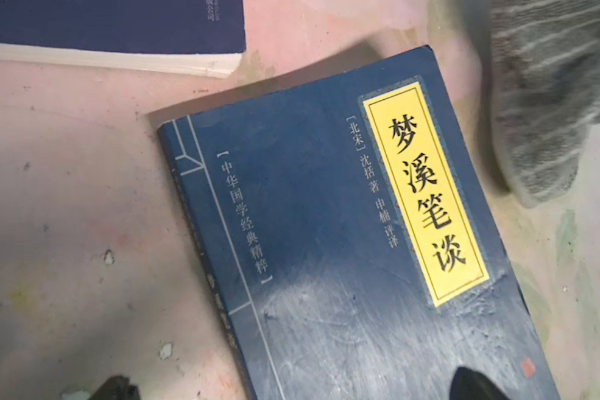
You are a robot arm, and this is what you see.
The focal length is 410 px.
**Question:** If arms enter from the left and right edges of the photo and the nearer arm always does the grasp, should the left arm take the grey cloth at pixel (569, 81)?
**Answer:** No.

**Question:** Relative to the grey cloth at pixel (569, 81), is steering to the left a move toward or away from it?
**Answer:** Away from.

